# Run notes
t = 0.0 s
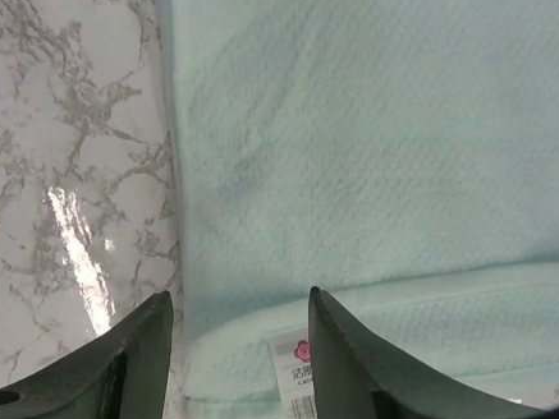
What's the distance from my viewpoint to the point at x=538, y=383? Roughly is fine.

Approximately 28 cm.

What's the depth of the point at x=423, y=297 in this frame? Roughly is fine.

About 25 cm.

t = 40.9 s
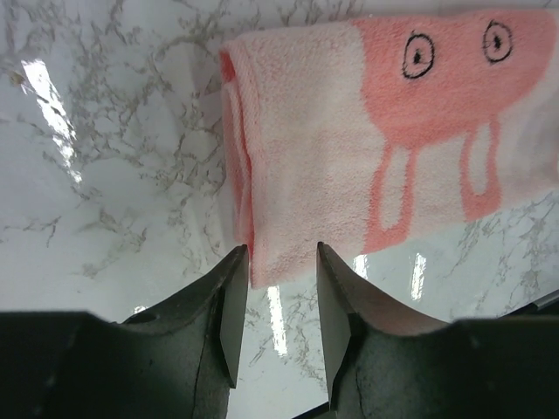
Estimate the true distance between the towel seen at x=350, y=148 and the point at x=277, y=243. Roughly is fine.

That's roughly 6 cm.

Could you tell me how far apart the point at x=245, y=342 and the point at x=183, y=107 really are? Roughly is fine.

~16 cm

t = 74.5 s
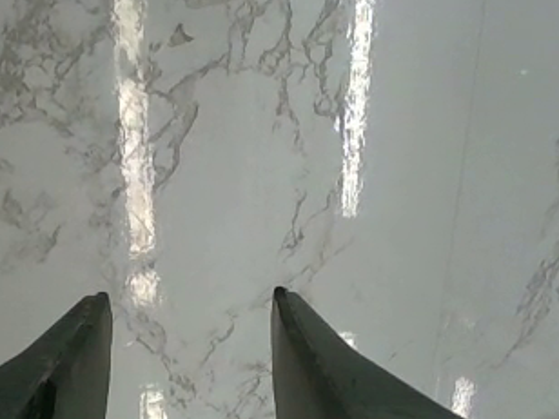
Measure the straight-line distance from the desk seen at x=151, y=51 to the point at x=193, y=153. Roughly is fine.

They're about 4 cm apart.

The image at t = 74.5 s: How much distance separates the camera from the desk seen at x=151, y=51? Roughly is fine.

It's 23 cm away.

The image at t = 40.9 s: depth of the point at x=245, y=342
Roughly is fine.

Looks like 23 cm.

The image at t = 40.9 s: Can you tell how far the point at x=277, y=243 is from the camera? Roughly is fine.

17 cm or so.

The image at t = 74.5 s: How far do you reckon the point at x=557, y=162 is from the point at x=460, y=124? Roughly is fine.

Approximately 7 cm.

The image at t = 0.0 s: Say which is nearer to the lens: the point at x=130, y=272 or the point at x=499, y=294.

The point at x=130, y=272 is in front.

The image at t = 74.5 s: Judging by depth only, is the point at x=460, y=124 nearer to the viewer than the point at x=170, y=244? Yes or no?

No

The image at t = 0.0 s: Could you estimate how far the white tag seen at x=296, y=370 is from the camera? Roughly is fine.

Maybe 23 cm.

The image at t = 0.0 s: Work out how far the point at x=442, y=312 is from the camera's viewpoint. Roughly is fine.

Somewhere near 26 cm.

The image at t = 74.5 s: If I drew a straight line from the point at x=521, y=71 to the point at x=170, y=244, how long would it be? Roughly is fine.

approx 17 cm

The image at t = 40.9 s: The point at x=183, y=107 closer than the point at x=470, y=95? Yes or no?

Yes

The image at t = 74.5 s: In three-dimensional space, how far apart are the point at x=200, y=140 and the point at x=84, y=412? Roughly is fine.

Around 16 cm, point to point.

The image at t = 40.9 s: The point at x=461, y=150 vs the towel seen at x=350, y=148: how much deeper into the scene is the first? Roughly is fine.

That's about 4 cm.

